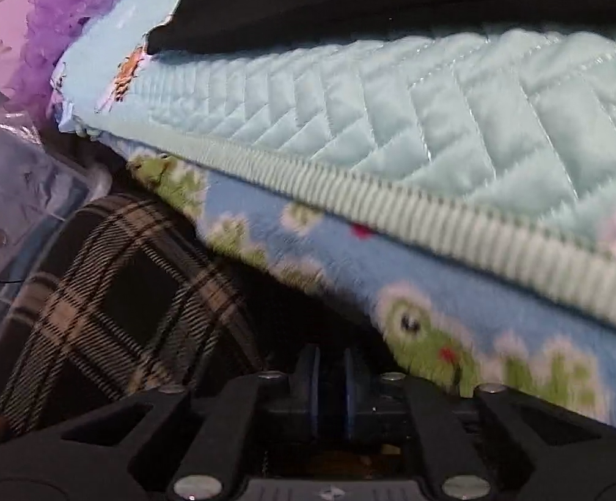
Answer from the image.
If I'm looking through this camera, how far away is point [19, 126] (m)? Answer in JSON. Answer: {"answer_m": 0.935}
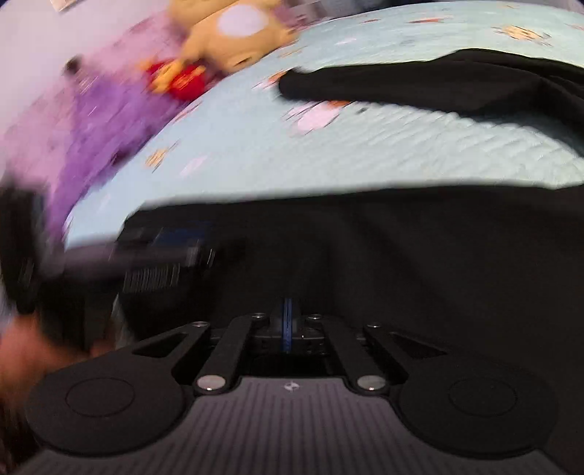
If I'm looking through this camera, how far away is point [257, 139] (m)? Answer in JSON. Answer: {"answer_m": 0.350}
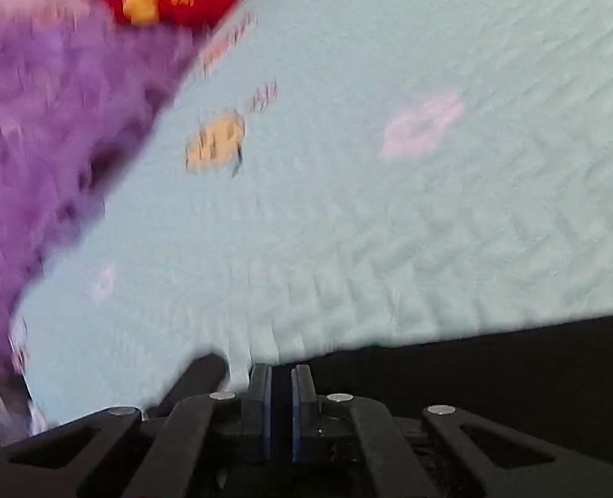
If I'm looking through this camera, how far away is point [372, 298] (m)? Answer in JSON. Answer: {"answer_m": 0.214}
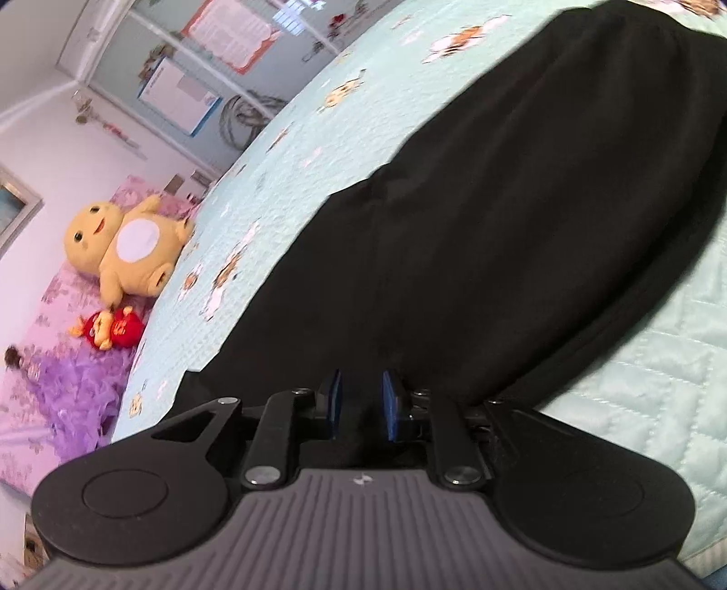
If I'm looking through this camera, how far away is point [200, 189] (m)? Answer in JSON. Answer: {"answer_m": 2.100}
